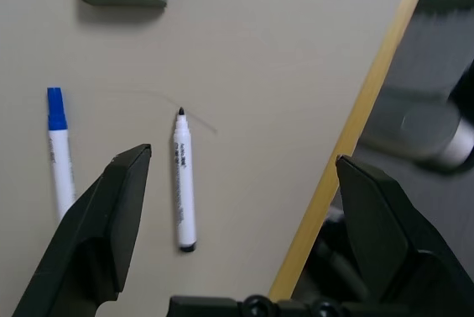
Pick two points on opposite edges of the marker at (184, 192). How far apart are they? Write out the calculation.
Actual span ≈ 12.2 cm
Edges: (180, 108), (187, 251)
Span in the image = √((187 - 180)² + (251 - 108)²) = 143 px
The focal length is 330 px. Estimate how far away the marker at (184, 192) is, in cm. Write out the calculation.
Depth = focal length × actual span / span in the image = 330 × 12.2 / 143 = 28.2 cm
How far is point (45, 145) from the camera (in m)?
0.269
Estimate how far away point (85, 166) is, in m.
0.275
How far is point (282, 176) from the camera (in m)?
0.293
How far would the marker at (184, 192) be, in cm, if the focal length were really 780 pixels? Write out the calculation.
Depth = focal length × actual span / span in the image = 780 × 12.2 / 143 = 66.5 cm
